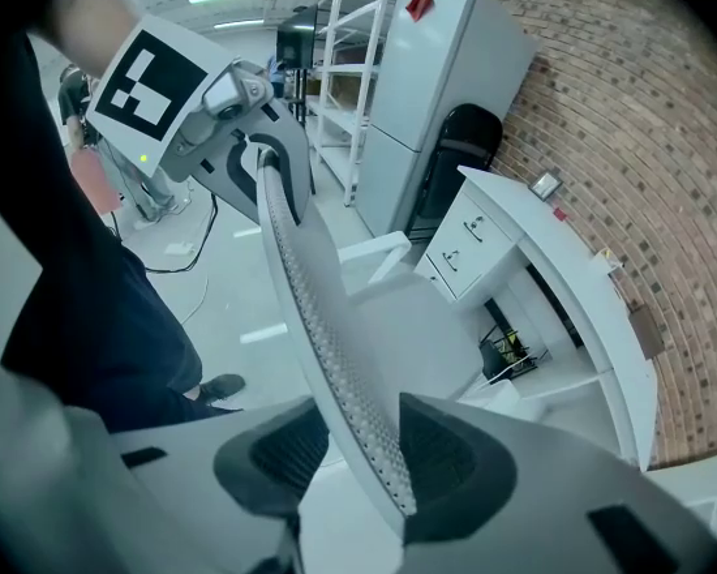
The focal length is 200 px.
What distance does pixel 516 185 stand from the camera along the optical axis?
749 mm

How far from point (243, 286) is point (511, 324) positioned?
1616mm

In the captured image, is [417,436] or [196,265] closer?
[417,436]

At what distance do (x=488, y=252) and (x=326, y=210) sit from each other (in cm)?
123.1

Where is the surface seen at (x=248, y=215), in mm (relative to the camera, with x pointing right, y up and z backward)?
(-101, 67, -165)

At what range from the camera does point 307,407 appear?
0.087 meters

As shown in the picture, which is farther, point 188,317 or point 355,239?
point 355,239

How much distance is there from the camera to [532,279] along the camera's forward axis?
83.2cm

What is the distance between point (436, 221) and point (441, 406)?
1.229 metres

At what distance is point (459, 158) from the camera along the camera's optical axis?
2.790 feet

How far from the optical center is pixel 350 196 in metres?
1.523

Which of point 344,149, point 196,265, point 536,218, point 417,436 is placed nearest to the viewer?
point 417,436

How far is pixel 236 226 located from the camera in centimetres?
125.6

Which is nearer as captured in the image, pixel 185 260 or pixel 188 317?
pixel 188 317

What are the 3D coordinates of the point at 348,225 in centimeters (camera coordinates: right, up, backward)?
(-7.4, 46.9, -146.1)

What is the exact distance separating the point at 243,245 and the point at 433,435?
138.5 centimetres

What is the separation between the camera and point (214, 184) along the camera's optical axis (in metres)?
0.133

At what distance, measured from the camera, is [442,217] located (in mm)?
1119

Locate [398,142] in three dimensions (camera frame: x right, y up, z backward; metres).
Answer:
(0.197, 0.734, -0.876)

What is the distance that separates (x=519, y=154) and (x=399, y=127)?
686 mm

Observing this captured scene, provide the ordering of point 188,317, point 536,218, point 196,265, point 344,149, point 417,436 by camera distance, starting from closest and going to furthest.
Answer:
point 417,436 < point 536,218 < point 188,317 < point 196,265 < point 344,149

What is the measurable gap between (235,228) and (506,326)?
76.51 inches

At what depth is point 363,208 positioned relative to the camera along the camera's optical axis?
1407mm
